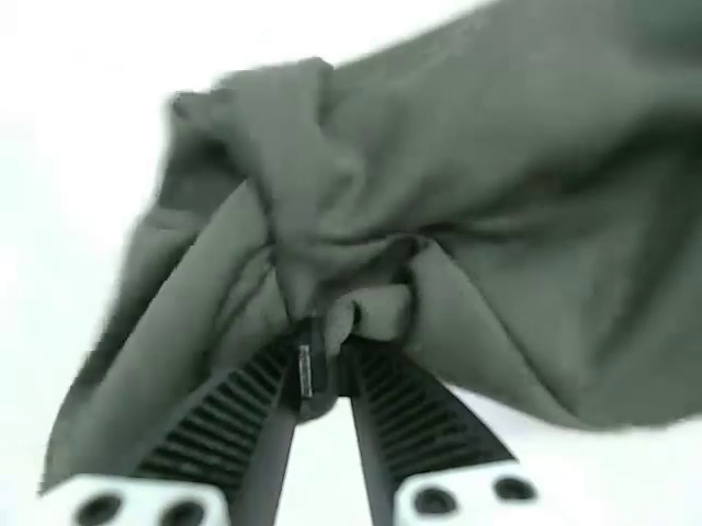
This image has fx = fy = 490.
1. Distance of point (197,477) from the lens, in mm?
81 mm.
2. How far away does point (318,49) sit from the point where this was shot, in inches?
5.2 in.
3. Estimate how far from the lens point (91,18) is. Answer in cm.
13.5 cm.
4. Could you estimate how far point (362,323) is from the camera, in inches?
5.1 in.
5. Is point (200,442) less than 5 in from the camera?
Yes.
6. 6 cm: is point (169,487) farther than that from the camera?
Yes.
